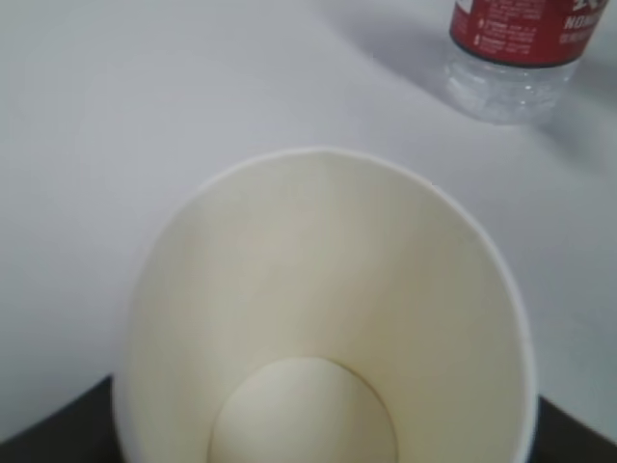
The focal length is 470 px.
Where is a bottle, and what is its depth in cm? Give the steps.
Pixel: (517, 50)
Edge pixels: (448, 62), (577, 62)
Size in pixels = 577 − 448 = 129 px
Physical size ≈ 5.8 cm
Depth = focal length × physical size ÷ size in pixels = 470 × 5.8 ÷ 129 = 21.1 cm
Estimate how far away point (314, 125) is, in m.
0.226
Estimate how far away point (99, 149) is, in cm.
20.6
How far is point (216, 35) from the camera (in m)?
0.280
